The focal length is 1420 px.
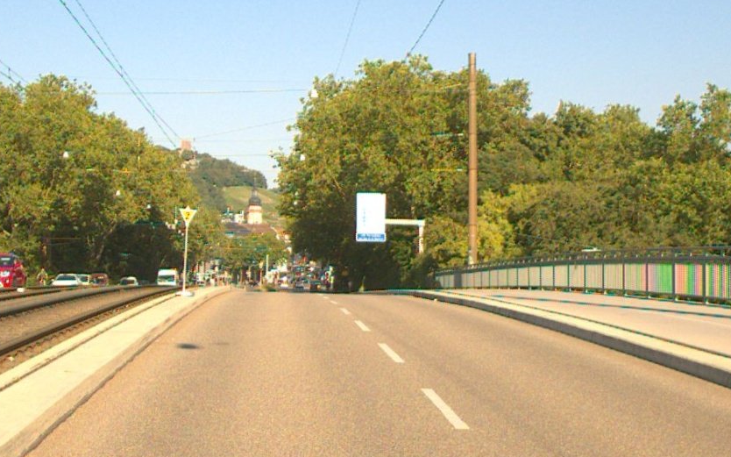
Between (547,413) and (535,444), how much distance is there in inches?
66.5

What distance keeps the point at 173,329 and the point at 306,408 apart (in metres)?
9.91

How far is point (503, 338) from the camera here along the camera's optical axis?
21105 millimetres

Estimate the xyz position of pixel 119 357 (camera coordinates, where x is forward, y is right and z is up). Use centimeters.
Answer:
(1526, -267, -133)

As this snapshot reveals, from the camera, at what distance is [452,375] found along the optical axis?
49.7 feet

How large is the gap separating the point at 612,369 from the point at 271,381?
429 cm

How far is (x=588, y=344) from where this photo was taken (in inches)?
794

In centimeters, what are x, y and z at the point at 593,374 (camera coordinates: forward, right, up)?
(1575, 252, -153)

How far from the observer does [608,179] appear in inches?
3092

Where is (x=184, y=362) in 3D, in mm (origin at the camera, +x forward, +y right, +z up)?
(16127, -2070, -1458)

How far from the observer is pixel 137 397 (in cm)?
1269

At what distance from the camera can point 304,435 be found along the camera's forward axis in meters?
10.6

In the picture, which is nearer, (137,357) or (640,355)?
(137,357)

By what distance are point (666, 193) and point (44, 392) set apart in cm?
6974

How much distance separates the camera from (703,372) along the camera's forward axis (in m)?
16.2

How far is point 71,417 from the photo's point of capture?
11.1m

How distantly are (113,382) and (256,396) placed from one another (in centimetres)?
172

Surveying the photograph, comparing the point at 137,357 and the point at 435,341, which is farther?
the point at 435,341

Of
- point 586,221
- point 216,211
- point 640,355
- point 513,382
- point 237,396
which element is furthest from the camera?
point 586,221

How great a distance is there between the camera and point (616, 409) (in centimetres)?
1260

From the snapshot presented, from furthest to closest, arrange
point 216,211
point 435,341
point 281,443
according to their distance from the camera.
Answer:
1. point 216,211
2. point 435,341
3. point 281,443

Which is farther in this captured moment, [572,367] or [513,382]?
[572,367]

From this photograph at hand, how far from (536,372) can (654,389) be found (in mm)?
1796
